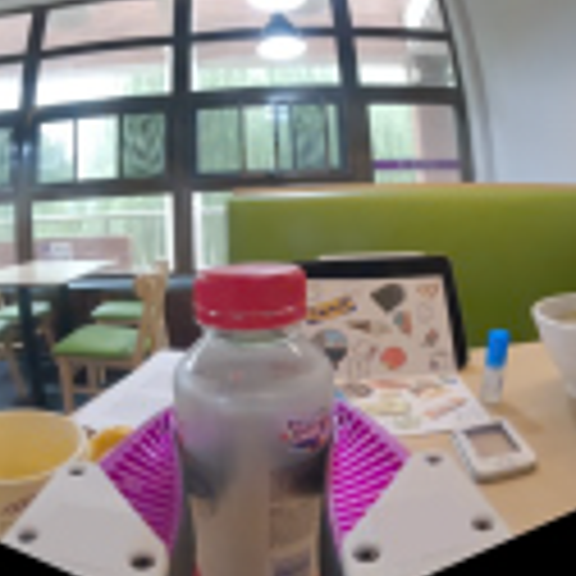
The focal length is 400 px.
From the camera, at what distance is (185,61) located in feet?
8.309

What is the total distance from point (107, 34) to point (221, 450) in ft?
11.027

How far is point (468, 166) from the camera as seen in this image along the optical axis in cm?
275.2

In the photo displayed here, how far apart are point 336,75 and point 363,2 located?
0.734m

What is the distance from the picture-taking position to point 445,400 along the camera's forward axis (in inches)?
16.06

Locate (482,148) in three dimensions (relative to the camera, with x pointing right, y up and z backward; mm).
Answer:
(1442, 972, -2539)

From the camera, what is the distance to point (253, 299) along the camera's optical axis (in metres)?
0.101

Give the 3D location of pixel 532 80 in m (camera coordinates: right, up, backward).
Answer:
(1.437, 1.124, -1.716)

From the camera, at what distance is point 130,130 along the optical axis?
2584 millimetres

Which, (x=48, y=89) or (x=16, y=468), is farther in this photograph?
(x=48, y=89)

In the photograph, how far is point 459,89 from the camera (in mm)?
2634

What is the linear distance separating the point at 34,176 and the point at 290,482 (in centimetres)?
319.5

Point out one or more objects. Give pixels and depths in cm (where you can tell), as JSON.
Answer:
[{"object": "small round cup", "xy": [11, 450], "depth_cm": 19.3}, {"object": "green padded backrest", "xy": [473, 235], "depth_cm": 101.2}, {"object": "clear plastic bottle", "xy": [253, 436]}]

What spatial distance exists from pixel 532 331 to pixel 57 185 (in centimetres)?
303.1

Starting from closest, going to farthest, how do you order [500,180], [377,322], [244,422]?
1. [244,422]
2. [377,322]
3. [500,180]

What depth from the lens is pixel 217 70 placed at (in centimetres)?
258.2

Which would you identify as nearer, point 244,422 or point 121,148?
point 244,422

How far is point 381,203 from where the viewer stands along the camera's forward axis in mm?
1035
